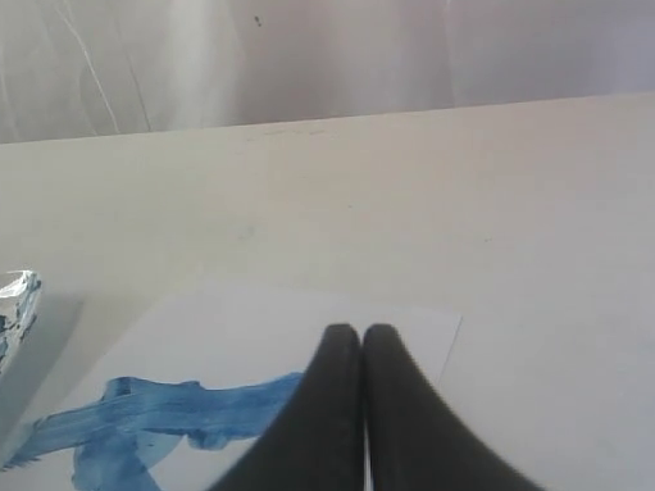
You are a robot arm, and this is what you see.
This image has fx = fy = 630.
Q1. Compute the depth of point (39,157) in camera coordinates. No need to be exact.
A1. Approx. 758 mm.

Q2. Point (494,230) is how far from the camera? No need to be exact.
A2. Approx. 487 mm.

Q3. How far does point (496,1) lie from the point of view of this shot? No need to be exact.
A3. Approx. 659 mm.

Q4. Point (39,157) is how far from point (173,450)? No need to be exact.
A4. Approx. 522 mm.

